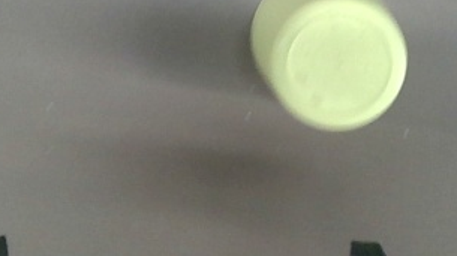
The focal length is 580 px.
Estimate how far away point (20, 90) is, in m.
0.33
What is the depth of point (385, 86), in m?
0.24
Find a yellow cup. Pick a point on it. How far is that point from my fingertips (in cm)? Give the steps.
Where the fingertips would meet: at (184, 255), depth ≈ 16.4 cm
Yellow cup: at (330, 56), depth ≈ 23.7 cm
Ahead = object depth - fingertip depth = 23.7 - 16.4 = 7.3 cm
Right of the fingertips ≈ 5.5 cm
Down from the fingertips ≈ -5.5 cm
Distance = √(ahead² + right² + down²) = √(7.3² + 5.5² + (-5.5)²) = 10.7 cm
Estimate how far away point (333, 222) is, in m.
0.33
